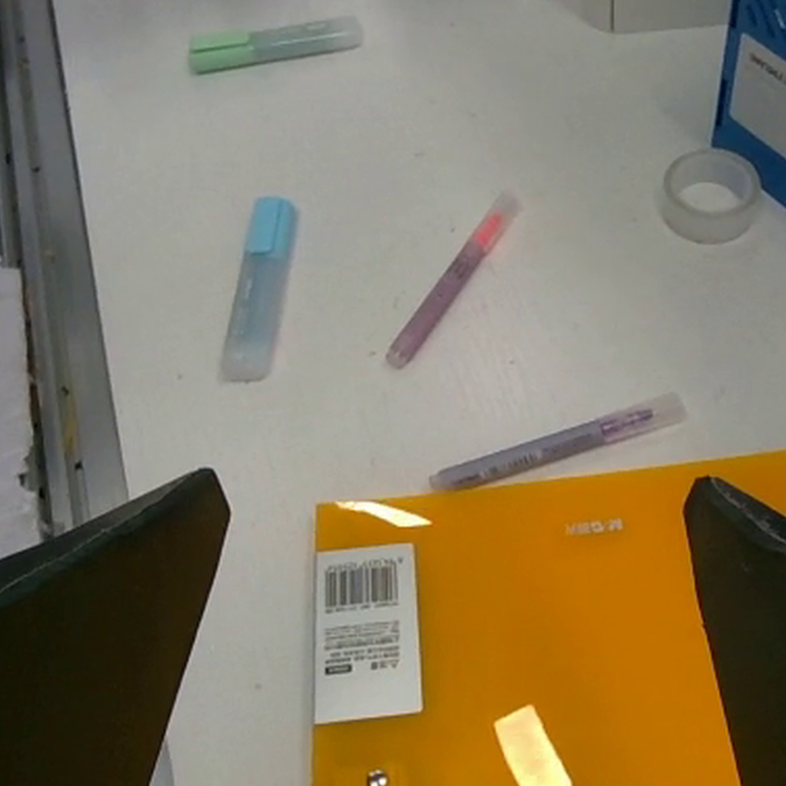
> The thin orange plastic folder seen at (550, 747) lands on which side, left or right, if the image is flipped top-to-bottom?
right
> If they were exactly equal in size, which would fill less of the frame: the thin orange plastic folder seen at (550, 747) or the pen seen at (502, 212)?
the pen
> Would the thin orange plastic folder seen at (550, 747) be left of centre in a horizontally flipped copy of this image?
yes
